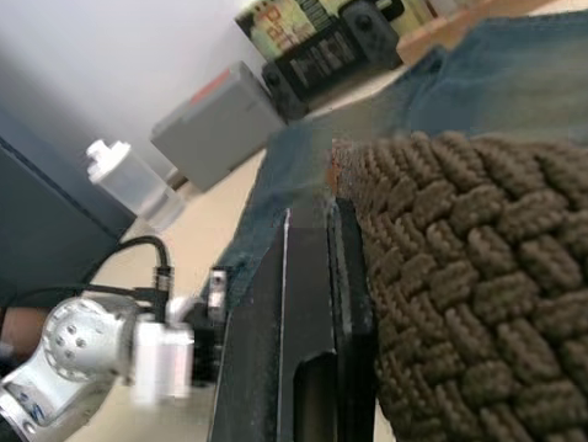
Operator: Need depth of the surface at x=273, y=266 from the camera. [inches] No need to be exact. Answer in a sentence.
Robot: The camera is separated from the surface at x=273, y=266 by 3 inches.
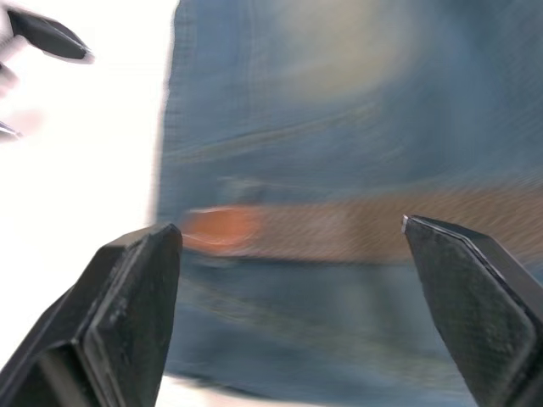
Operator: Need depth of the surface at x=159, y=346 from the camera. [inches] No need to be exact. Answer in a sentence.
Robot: The camera is separated from the surface at x=159, y=346 by 3 inches.
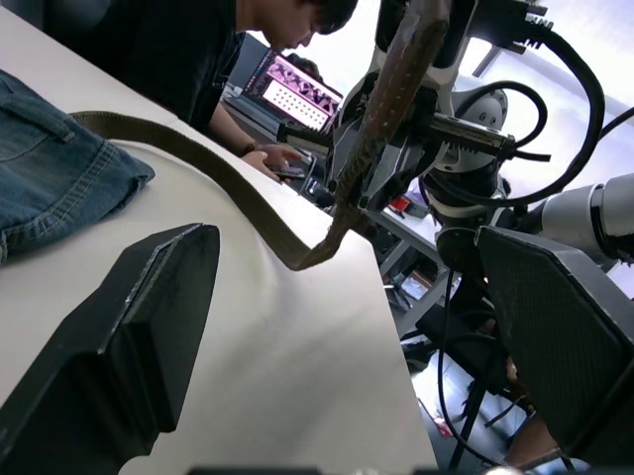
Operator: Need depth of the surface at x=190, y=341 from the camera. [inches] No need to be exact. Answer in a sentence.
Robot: The camera is separated from the surface at x=190, y=341 by 3 inches.
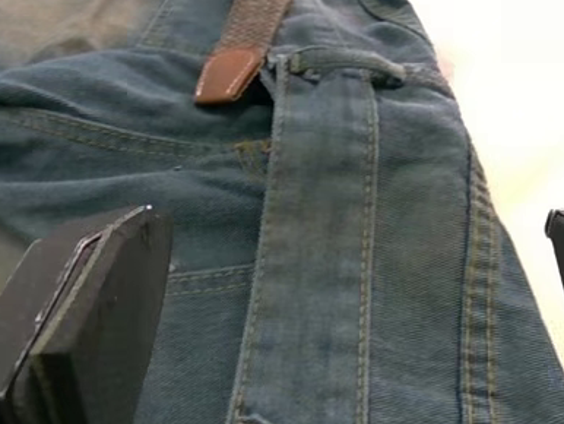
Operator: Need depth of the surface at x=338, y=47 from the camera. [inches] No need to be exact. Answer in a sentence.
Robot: The camera is separated from the surface at x=338, y=47 by 10 inches.
